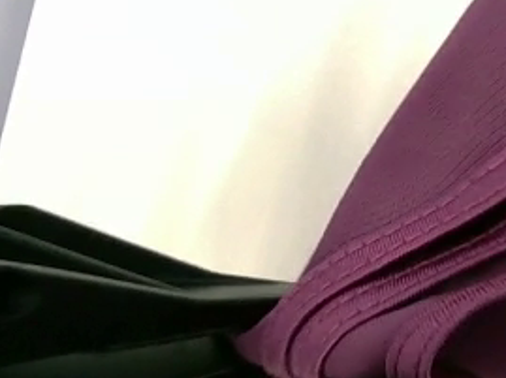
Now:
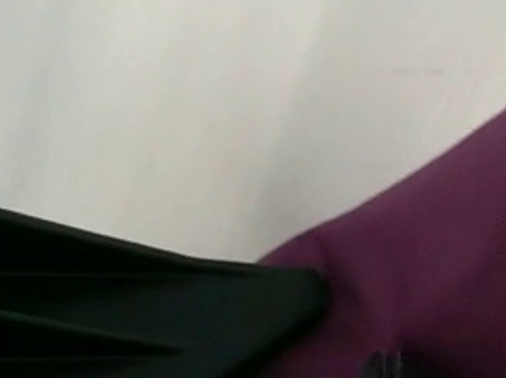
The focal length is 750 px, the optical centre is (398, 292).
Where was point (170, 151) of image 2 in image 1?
hidden
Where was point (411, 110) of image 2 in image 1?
hidden
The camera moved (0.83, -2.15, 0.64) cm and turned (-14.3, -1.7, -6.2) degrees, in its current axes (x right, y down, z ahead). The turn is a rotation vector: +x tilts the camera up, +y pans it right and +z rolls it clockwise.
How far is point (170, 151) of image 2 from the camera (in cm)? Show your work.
Same point in image 1: hidden, so can't triangulate
Depth by eye ≈ 26.2 cm
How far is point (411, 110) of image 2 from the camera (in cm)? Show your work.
Same point in image 1: hidden, so can't triangulate
Depth by eye ≈ 17.5 cm
